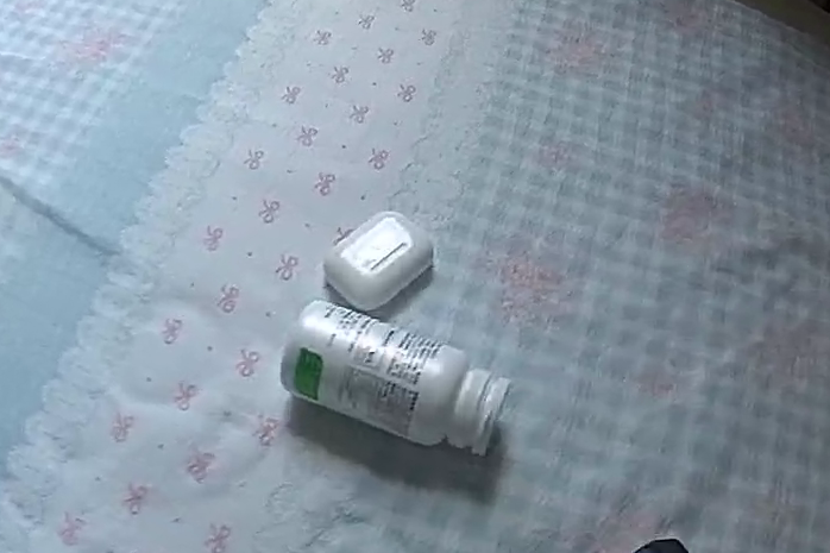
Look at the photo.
Across, is the white pill bottle seen at column 370, row 370 bigger than 0.023m? Yes or no?
Answer:
yes
The length of the white pill bottle seen at column 370, row 370 is what? Give it in metres. Leave out the unit.
Answer:
0.105
how far away is the white pill bottle seen at column 370, row 370 from the camera in this shot
Give it in metres. Leave out the unit.
Answer:
0.335
